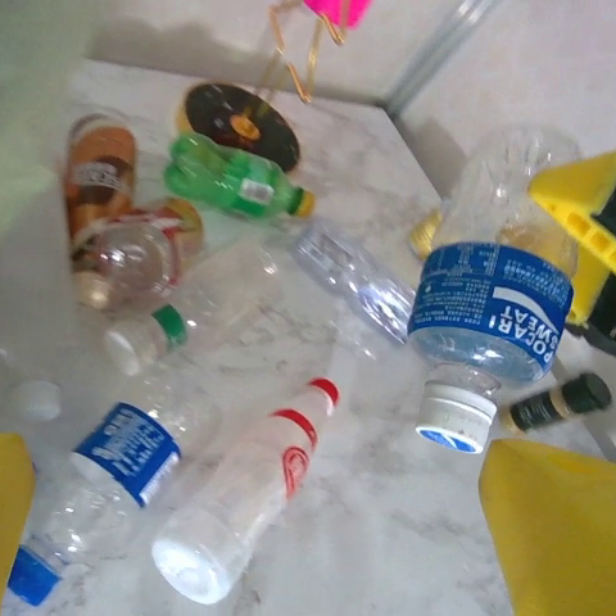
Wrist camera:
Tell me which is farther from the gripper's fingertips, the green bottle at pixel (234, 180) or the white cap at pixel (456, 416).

the green bottle

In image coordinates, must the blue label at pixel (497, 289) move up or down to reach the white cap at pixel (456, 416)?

down

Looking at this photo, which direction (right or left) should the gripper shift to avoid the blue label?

left

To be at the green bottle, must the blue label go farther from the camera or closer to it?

farther

